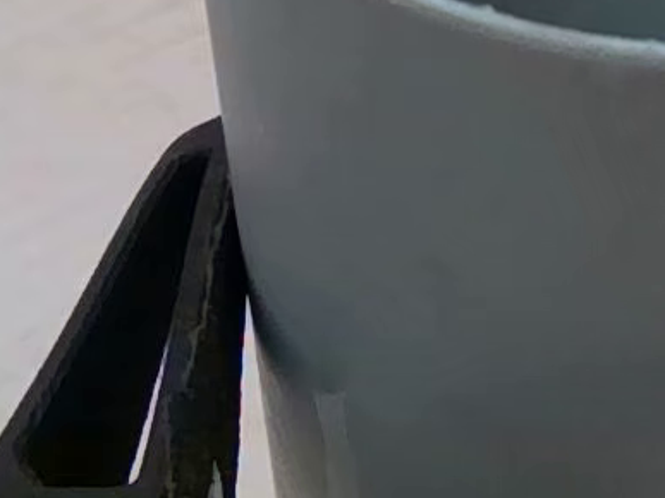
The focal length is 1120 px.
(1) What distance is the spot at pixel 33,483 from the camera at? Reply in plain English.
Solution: The range from the camera to the spot at pixel 33,483 is 3.4 in.
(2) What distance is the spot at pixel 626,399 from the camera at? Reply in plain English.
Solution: The range from the camera to the spot at pixel 626,399 is 3.4 in.
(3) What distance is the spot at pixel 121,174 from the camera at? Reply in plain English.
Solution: The range from the camera to the spot at pixel 121,174 is 10.9 in.
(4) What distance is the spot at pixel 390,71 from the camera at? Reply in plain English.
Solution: The range from the camera to the spot at pixel 390,71 is 2.8 in.
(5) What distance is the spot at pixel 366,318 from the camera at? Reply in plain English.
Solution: The range from the camera to the spot at pixel 366,318 is 3.5 in.
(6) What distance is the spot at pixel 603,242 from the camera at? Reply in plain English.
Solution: The range from the camera to the spot at pixel 603,242 is 2.9 in.
